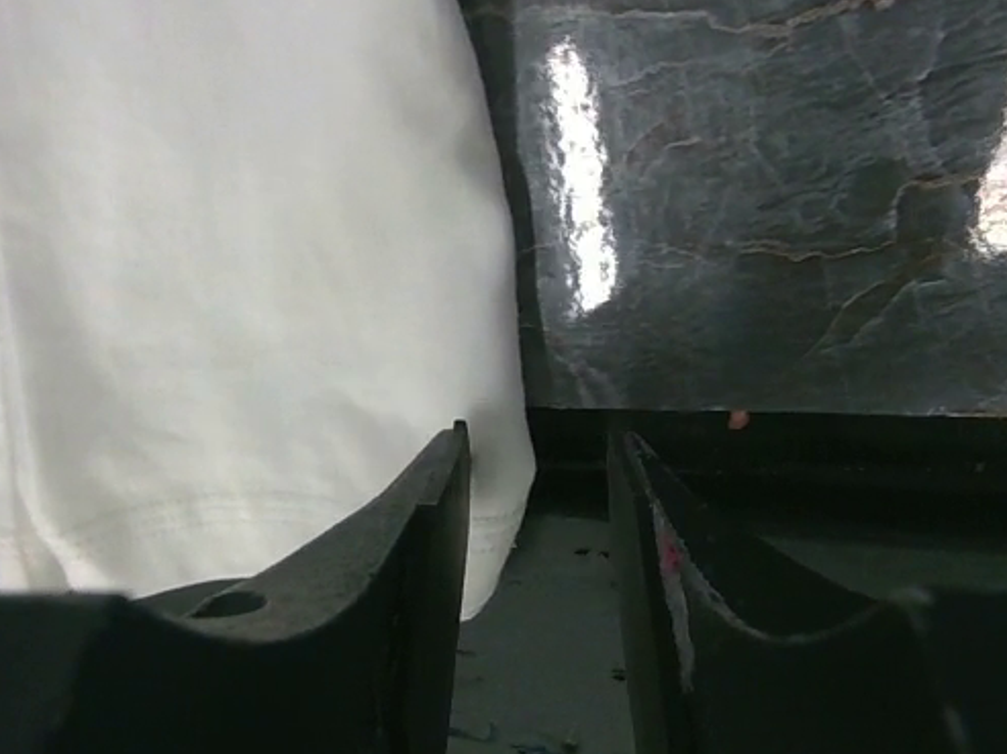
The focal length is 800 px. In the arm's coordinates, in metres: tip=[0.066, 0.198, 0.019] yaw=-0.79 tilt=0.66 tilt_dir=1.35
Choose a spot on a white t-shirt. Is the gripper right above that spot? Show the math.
White t-shirt: at (207, 233)
Where the gripper would land: (560, 426)
Gap right in the image ≈ -0.073 m
Gap up in the image ≈ 0.036 m
Image right, in the arm's axes = (cos(yaw), sin(yaw)) = (cos(-0.79), sin(-0.79)) = (0.704, -0.710)
Image up, in the arm's axes = (-sin(yaw), cos(yaw)) = (0.710, 0.704)
Move = gap right × image right + gap up × image up = -0.073 × (0.704, -0.710) + 0.036 × (0.710, 0.704) = (-0.026, 0.077) m
Target = tip + move = (0.066, 0.198) + (-0.026, 0.077) = (0.040, 0.275) m
Distance to move = √((-0.026)² + 0.077²) = 0.081 m
Lined up (within 0.02 m)? 0.081 ≥ 0.02, so no
